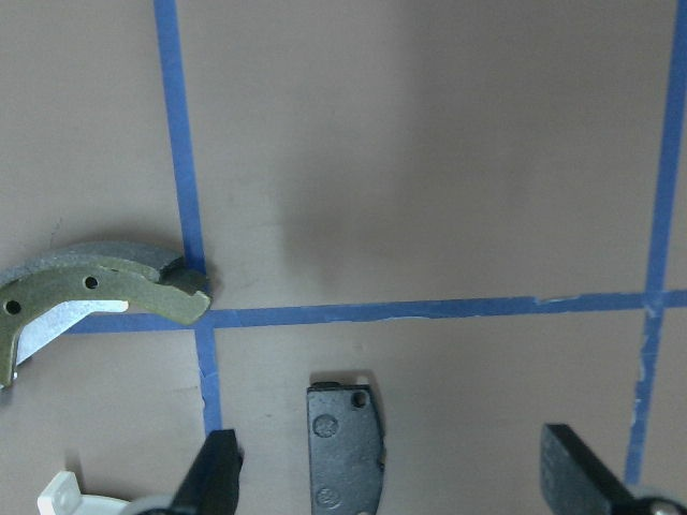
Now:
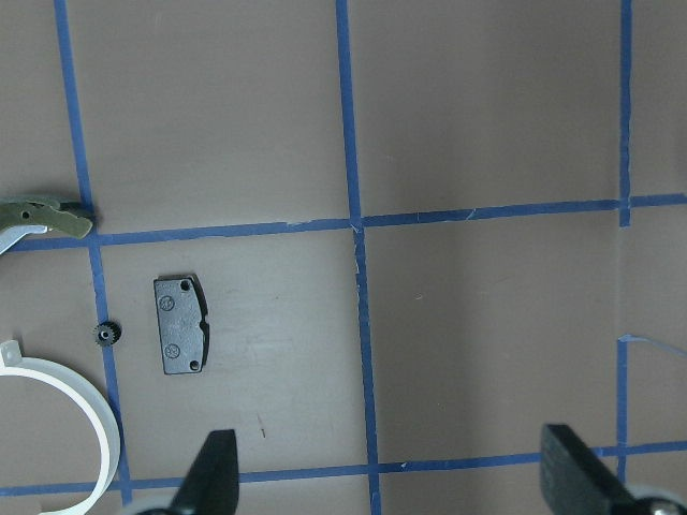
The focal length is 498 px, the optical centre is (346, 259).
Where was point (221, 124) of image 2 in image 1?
[442, 127]
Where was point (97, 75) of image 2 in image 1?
[219, 26]
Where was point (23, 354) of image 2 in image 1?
[82, 491]
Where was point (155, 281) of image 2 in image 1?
[308, 391]
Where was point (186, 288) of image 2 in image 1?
[359, 403]
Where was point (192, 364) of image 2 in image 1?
[357, 514]
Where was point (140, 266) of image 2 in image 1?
[280, 362]
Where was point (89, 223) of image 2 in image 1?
[205, 301]
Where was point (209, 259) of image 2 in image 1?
[398, 353]
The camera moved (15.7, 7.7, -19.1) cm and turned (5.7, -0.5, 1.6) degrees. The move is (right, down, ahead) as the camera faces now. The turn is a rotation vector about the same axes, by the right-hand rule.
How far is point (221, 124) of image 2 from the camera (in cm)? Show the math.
In image 1: (442, 127)
Lens distortion: small
With the camera's turn undone = (442, 127) rotated by (-5.7, 0.5, -1.6) degrees = (441, 176)
Parallax in x = 441 - 221 = 220 px
Pixels from centre = 441 - 346 = 95 px
Depth = (focal length * move right - pixels from centre * move ahead) / parallax = (498 * 15.7 - 95 * (-19.1)) / 220 = (7818.6 - (-1814.5)) / 220 = 9633.1 / 220 = 43.8 cm
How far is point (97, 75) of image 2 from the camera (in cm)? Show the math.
In image 1: (219, 26)
Lens distortion: small
With the camera's turn undone = (219, 26) rotated by (-5.7, 0.5, -1.6) degrees = (223, 88)
Parallax in x = 223 - 97 = 126 px
Pixels from centre = 223 - 346 = -123 px
Depth = (focal length * move right - pixels from centre * move ahead) / parallax = (498 * 15.7 - (-123) * (-19.1)) / 126 = (7818.6 - 2349.3) / 126 = 5469.3 / 126 = 43.4 cm
